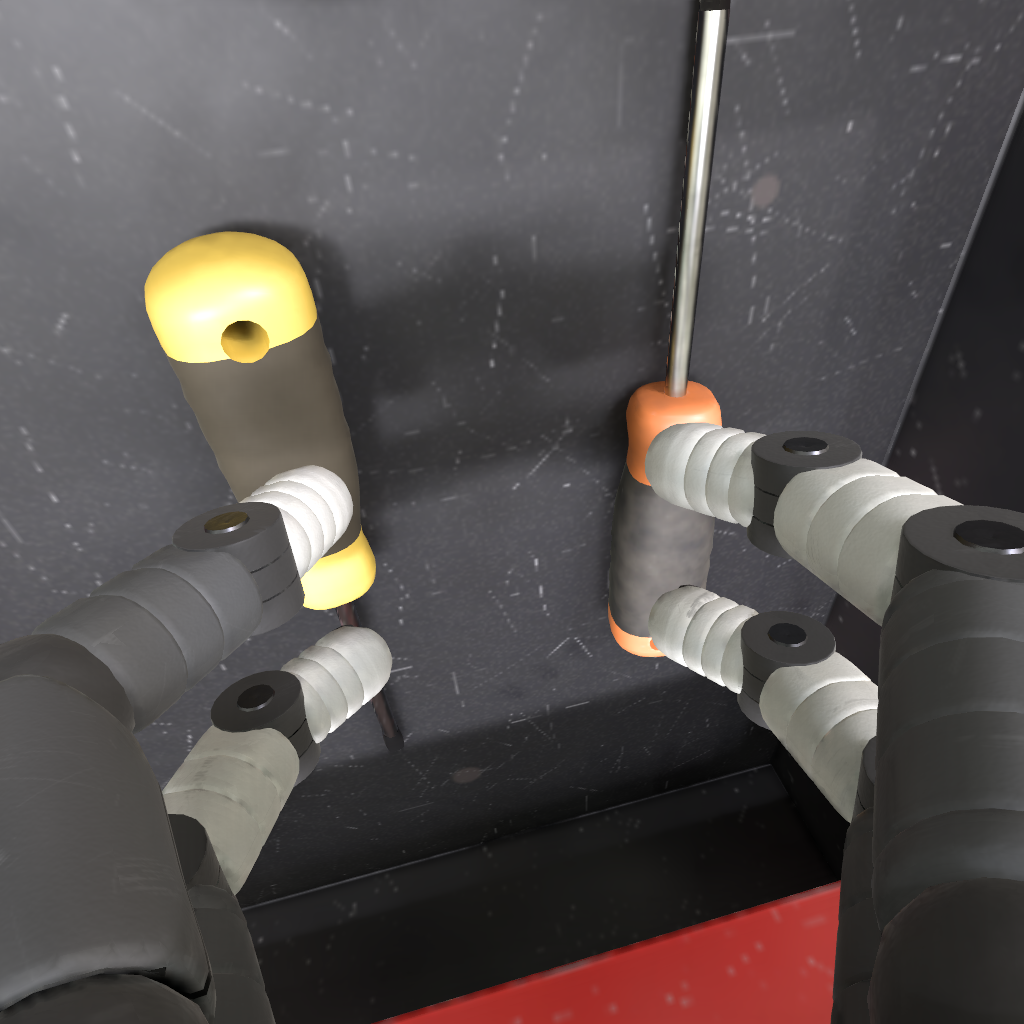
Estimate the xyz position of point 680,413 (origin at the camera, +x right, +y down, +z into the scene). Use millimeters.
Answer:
(46, -27, 181)

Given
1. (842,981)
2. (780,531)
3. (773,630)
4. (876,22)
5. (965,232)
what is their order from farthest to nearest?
1. (965,232)
2. (876,22)
3. (773,630)
4. (780,531)
5. (842,981)

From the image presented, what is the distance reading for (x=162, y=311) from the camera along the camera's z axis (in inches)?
4.93

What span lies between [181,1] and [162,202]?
36mm

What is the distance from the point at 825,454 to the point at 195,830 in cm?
10.9

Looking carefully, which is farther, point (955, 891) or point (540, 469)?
point (540, 469)

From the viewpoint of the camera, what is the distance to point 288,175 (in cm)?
14.2

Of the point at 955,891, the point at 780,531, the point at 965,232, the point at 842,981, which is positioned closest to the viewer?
the point at 955,891

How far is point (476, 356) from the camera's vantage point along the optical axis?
0.589ft

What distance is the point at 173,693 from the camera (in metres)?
0.09

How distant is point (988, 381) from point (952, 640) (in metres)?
0.17

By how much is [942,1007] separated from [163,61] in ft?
0.55

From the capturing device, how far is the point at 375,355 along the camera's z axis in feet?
0.57

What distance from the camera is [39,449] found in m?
0.17

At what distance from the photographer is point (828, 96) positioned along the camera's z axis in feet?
0.52

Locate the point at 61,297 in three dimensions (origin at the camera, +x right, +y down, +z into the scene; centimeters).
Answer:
(-9.9, -4.7, 14.7)

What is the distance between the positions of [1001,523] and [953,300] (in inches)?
6.39

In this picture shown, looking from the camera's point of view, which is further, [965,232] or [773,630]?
[965,232]

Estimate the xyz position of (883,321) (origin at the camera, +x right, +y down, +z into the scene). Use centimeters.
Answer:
(11.4, -5.8, 20.4)

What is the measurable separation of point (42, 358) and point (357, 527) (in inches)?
3.24

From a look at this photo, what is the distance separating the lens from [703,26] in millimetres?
135

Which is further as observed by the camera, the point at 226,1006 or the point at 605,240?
the point at 605,240

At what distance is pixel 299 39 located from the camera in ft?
0.42
